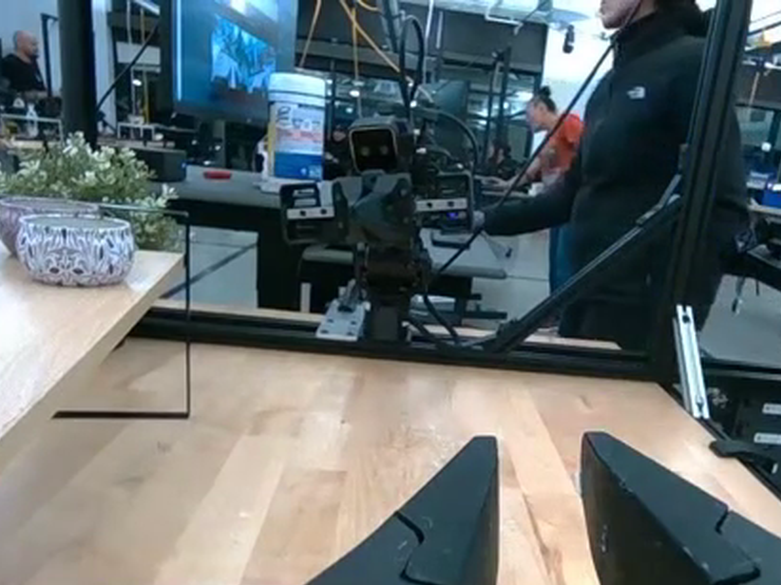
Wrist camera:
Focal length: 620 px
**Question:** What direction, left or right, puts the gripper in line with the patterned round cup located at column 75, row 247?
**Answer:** Left.

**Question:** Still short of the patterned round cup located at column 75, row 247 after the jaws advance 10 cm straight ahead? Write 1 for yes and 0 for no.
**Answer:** 1

